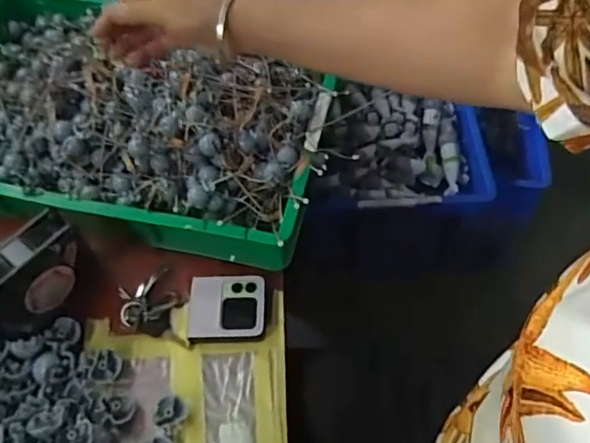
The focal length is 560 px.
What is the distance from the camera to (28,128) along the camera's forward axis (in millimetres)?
750

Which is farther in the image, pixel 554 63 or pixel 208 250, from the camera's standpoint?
pixel 208 250

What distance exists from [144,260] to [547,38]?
545mm

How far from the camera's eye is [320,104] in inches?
28.57

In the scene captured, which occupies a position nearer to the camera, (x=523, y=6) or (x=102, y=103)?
(x=523, y=6)

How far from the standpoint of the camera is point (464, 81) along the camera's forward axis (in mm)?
402

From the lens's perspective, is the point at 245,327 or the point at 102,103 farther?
the point at 102,103

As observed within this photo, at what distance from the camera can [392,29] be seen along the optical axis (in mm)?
414

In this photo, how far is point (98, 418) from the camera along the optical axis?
0.586 m

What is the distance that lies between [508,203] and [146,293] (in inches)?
30.80

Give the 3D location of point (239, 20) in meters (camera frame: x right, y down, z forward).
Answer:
(-0.045, -0.164, 0.455)

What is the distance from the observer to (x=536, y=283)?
4.286 ft

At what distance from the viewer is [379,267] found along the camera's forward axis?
1300 millimetres

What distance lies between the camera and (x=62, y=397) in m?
0.609

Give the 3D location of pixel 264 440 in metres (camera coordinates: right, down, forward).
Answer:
(-0.032, 0.236, 0.599)

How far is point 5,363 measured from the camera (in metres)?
0.634

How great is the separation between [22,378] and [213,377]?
0.214 meters

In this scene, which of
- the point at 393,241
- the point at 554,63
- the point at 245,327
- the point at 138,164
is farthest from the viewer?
the point at 393,241

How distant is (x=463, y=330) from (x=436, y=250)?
204 millimetres

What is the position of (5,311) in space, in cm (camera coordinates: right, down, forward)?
(-33.3, 10.3, 63.9)

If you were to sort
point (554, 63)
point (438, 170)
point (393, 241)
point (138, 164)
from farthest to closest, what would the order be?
point (393, 241), point (438, 170), point (138, 164), point (554, 63)

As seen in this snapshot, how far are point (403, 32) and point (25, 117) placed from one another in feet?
1.846

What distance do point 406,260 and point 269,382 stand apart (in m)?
0.741
